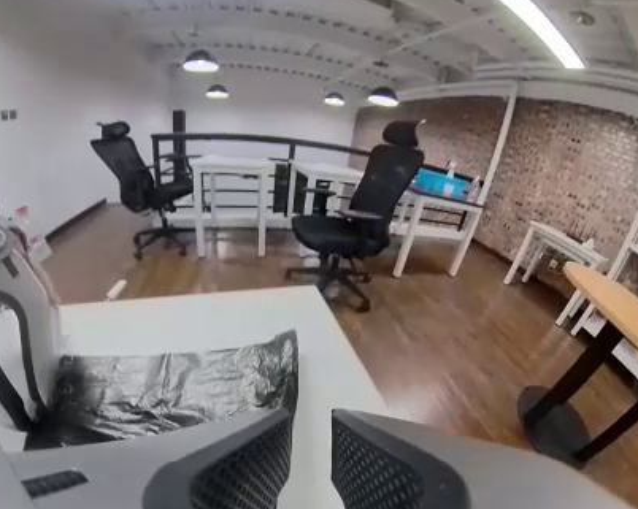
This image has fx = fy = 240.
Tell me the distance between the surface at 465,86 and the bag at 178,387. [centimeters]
512 centimeters

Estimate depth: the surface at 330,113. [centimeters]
598 centimeters

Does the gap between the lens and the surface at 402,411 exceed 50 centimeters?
Yes

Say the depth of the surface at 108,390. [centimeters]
13 centimeters

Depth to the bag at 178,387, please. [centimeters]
15 centimeters

